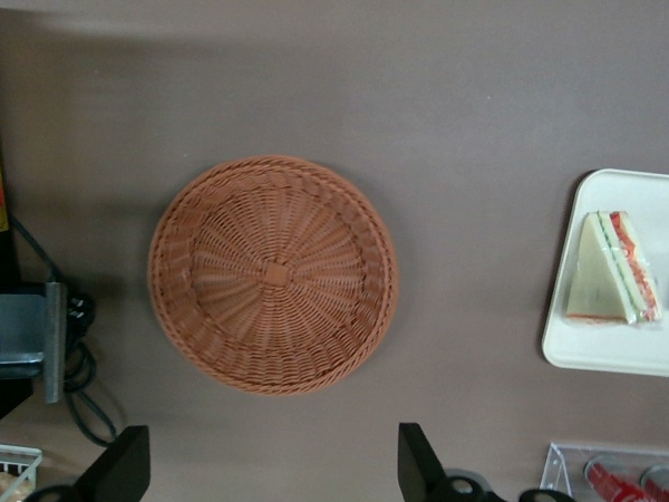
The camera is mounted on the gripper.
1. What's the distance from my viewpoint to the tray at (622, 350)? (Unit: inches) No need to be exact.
It's roughly 23 in from the lens.
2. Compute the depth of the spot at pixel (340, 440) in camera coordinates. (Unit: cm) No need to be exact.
I'd say 62 cm.
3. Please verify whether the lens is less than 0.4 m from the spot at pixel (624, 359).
No.
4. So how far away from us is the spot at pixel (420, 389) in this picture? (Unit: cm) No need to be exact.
I'd say 60 cm.
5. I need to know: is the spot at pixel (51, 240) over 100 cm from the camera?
No.
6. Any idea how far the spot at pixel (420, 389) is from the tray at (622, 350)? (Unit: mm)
I get 279 mm.
